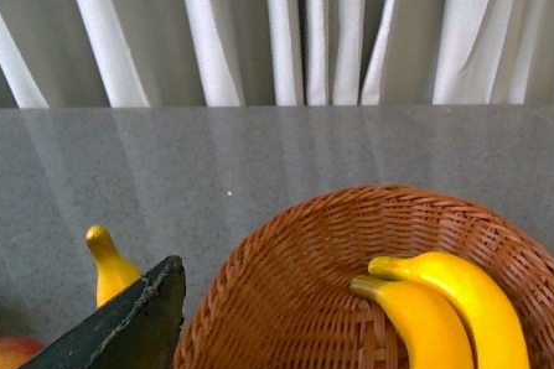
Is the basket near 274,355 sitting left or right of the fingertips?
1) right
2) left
2
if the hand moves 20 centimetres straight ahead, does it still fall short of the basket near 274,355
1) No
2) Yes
1
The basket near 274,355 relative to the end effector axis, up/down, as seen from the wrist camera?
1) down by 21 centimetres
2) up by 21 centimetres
1
